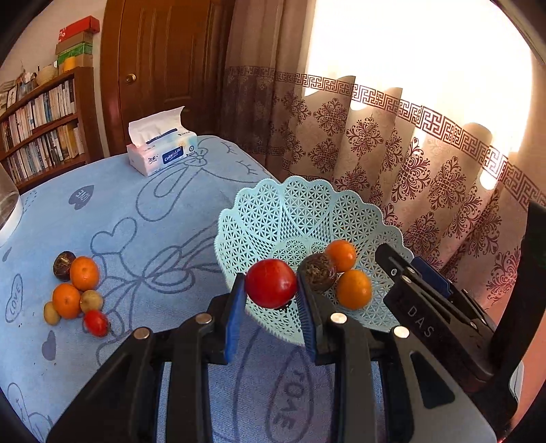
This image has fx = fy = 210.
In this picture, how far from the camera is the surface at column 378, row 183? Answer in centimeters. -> roughly 51.7 centimeters
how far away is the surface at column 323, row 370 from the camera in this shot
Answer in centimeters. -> roughly 15.0 centimeters
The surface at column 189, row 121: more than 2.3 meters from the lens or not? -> no
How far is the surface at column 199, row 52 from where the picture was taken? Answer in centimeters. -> roughly 88.8 centimeters
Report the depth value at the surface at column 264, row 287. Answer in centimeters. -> roughly 10.6 centimeters
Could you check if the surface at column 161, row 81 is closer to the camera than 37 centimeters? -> no
